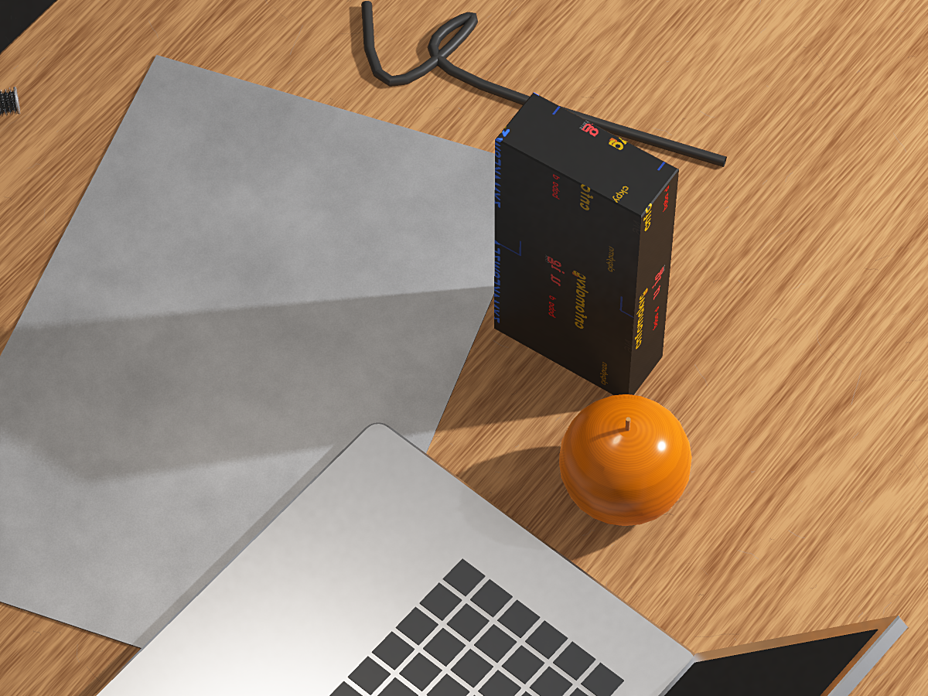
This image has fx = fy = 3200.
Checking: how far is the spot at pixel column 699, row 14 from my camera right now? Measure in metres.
1.92
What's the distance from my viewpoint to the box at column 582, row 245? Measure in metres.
1.67
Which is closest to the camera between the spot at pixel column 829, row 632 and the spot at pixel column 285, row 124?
spot at pixel column 829, row 632
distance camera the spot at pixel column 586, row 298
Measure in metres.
1.71
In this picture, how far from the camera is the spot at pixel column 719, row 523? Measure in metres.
1.73
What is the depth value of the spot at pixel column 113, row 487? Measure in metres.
1.74
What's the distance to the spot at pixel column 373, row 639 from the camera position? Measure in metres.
1.68
